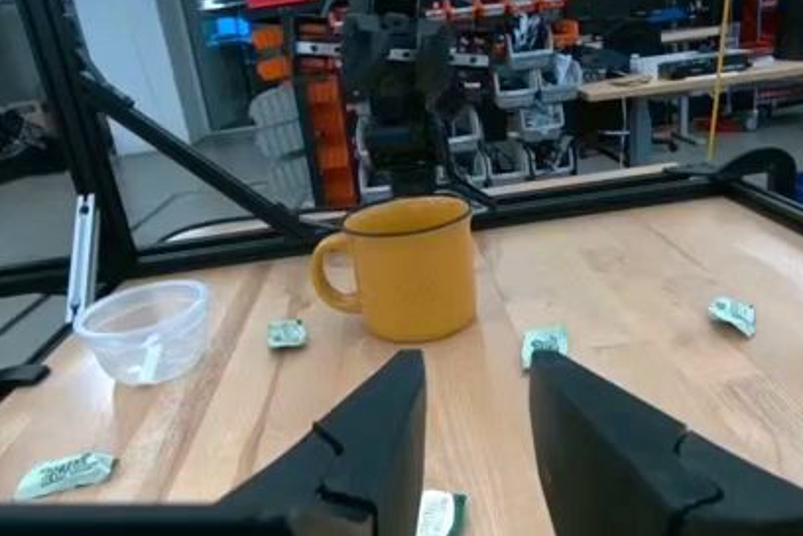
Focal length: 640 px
Question: Would you say the packet is less than 30 centimetres from the gripper's fingertips?
Answer: Yes.

Question: How far is the amber mug from the end of the gripper fingers? (in centimeters) Write numbers in words.
Answer: Thirty-eight centimetres.

